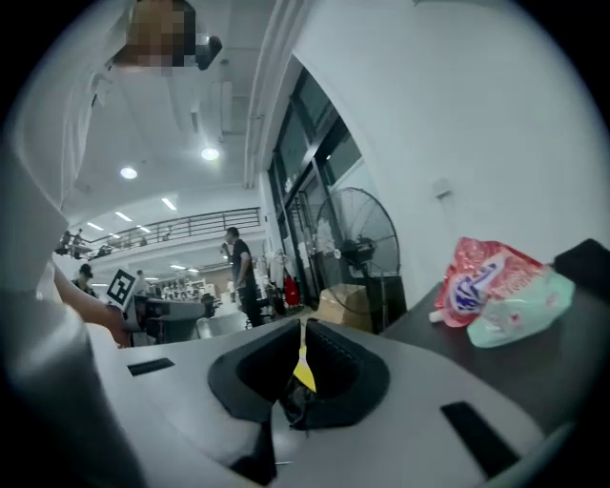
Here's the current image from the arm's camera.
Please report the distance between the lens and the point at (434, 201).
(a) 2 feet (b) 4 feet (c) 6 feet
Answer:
(a) 2 feet
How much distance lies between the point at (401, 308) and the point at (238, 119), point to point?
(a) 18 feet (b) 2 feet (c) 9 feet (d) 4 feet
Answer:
(a) 18 feet
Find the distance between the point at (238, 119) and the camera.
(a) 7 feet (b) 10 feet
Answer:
(b) 10 feet
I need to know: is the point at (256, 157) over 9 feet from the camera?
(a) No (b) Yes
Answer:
(b) Yes
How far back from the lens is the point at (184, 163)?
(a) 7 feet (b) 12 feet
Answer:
(b) 12 feet
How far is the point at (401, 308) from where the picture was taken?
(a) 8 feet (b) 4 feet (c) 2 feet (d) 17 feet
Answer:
(b) 4 feet
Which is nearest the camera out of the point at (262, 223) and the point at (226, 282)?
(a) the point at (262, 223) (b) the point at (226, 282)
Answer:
(a) the point at (262, 223)
